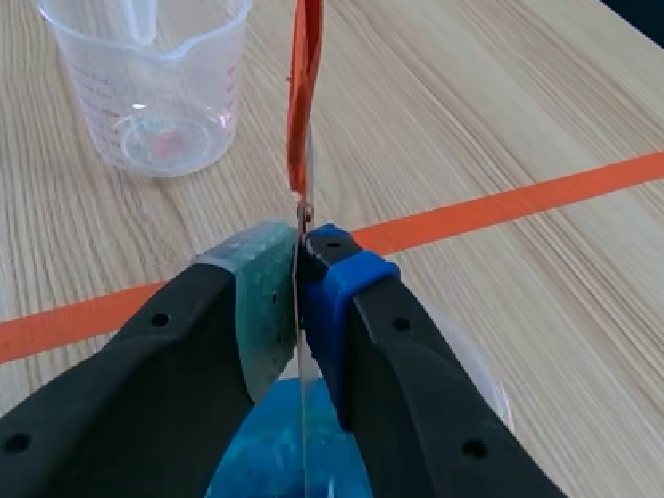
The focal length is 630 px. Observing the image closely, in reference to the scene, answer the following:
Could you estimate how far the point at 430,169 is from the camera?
0.360 metres

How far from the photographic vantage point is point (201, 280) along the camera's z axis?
0.099 m

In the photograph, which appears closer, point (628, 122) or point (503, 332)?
point (503, 332)

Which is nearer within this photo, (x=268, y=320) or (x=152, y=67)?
(x=268, y=320)

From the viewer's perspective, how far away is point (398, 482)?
0.076m

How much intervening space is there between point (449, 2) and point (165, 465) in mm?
482

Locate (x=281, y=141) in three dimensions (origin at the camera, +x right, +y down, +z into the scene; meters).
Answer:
(-0.029, -0.063, 0.366)

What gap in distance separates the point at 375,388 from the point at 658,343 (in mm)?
256

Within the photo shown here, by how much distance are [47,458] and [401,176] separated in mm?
305

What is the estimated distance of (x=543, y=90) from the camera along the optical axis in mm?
423

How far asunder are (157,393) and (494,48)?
0.431 meters

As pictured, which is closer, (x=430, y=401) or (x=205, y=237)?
(x=430, y=401)

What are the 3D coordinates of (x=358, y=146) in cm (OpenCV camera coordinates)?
(1.6, -6.1, 36.8)

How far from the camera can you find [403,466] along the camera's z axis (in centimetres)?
7.3

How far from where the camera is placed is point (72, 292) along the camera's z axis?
0.286 meters

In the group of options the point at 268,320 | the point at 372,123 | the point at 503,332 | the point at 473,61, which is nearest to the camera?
the point at 268,320

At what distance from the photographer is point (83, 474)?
67 millimetres

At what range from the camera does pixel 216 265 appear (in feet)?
0.340

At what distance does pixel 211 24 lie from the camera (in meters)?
0.328

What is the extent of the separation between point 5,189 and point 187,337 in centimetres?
28.2

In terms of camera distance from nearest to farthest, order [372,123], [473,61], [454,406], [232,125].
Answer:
[454,406], [232,125], [372,123], [473,61]

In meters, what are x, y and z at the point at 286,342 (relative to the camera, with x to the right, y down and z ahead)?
(-0.009, 0.019, 0.126)

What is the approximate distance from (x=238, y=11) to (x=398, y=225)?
0.440 ft
